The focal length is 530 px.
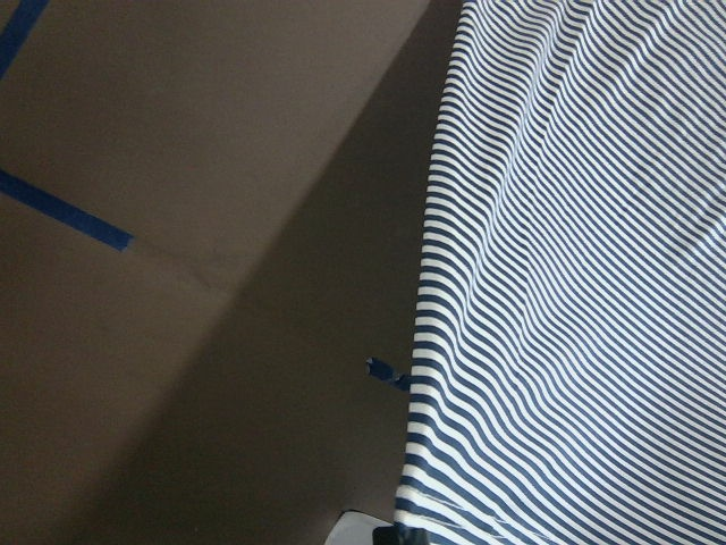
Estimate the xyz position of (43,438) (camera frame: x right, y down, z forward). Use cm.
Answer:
(-16.4, 8.4, 26.9)

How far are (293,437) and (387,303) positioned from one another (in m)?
0.094

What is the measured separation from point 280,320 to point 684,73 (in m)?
0.303

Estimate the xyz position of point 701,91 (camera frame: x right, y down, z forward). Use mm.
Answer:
(220, -120, 341)

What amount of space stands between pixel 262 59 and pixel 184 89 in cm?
4.5

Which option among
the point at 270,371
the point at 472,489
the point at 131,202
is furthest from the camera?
the point at 270,371

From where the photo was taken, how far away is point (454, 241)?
0.709 ft

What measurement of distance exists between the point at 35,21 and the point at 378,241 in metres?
0.205

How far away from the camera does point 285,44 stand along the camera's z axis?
0.946 ft

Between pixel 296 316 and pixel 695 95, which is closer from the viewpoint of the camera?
pixel 296 316

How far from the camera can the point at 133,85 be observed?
270mm

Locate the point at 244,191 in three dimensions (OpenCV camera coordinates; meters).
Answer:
(-0.065, -0.046, 0.287)

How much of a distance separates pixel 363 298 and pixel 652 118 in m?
0.215

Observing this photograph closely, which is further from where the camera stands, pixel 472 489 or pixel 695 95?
pixel 695 95

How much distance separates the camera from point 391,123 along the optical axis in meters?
0.306

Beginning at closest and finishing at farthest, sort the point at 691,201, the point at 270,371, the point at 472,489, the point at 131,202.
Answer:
the point at 472,489, the point at 131,202, the point at 270,371, the point at 691,201

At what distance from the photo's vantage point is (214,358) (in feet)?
0.947

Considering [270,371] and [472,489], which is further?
[270,371]

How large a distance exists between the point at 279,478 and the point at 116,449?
0.293 ft

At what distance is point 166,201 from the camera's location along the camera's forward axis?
0.277 meters

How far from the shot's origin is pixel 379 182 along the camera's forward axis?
30.6 cm

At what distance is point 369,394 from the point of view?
313 mm

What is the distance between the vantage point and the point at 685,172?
1.071 feet
